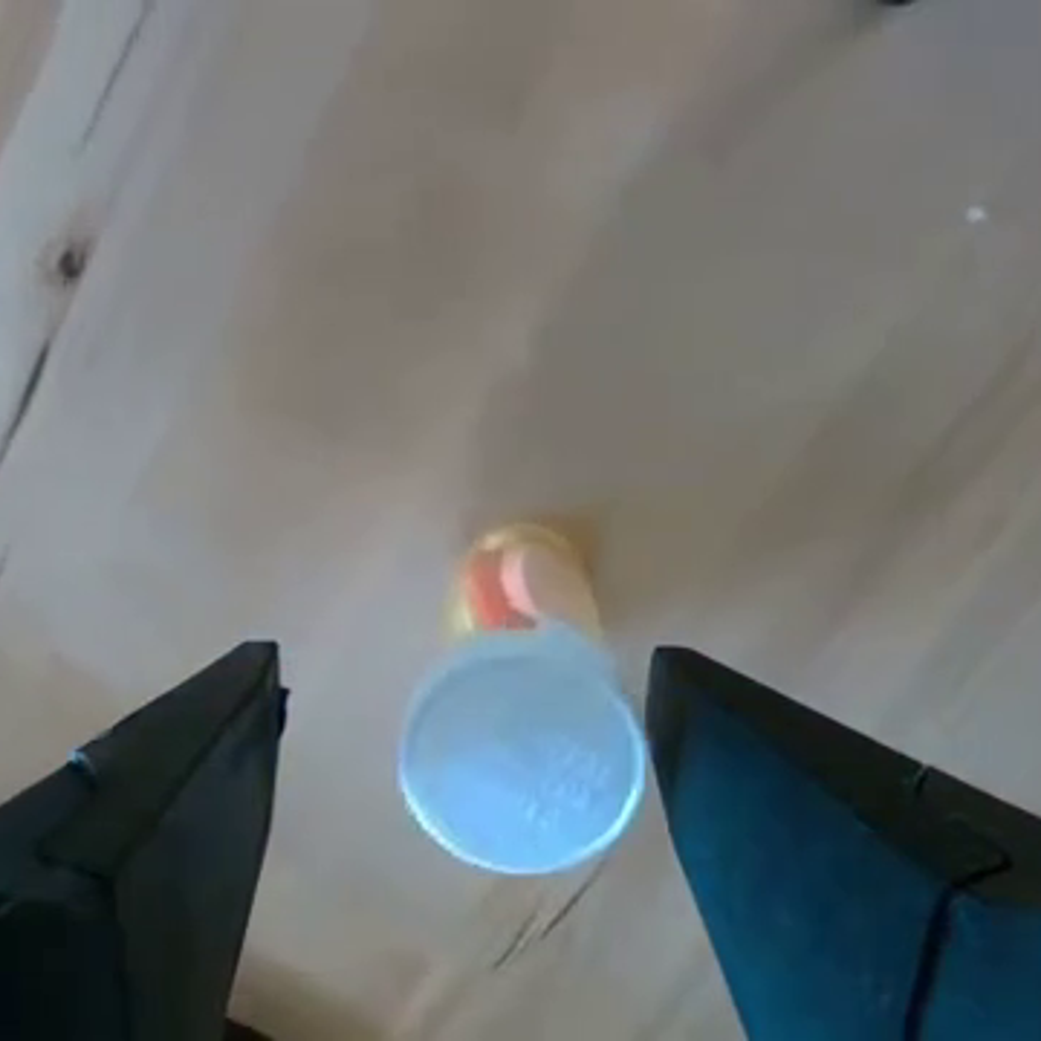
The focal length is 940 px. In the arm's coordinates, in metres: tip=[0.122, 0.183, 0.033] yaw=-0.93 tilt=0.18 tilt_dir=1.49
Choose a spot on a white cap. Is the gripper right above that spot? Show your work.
White cap: pixel (521, 761)
Going straight down, the gripper lands at: (483, 691)
Error right in the picture ~ 0.005 m
Error up in the picture ~ -0.007 m
Picture right, in the arm's axes = (cos(yaw), sin(yaw)) = (cos(-0.93), sin(-0.93)) = (0.598, -0.802)
Picture up, in the arm's axes = (-sin(yaw), cos(yaw)) = (0.802, 0.598)
Move = error right * picture right + error up * picture up = 0.005 * (0.598, -0.802) + (-0.007) * (0.802, 0.598) = (-0.003, -0.008) m
Target = tip + move = (0.122, 0.183) + (-0.003, -0.008) = (0.119, 0.175) m
Length of the move = sqrt((-0.003)**2 + (-0.008)**2) = 0.009 m
Lined up (within 0.02 m)? 0.009 < 0.02, so yes
